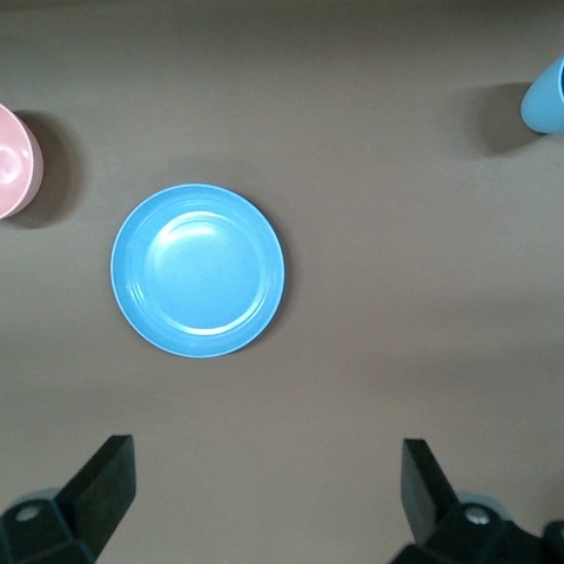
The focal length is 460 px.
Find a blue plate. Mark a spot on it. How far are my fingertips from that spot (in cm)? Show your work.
Where the fingertips would meet: pixel (272, 449), depth ≈ 16.4 cm
Blue plate: pixel (196, 270), depth ≈ 53.8 cm
Ahead = object depth − fingertip depth = 53.8 − 16.4 = 37.4 cm
Right of the fingertips ≈ -11.4 cm
Down from the fingertips ≈ -7.5 cm
Distance = √(ahead² + right² + down²) = √(37.4² + (-11.4)² + (-7.5)²) = 39.8 cm
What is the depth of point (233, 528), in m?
0.582
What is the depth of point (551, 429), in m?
0.557
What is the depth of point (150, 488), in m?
0.578
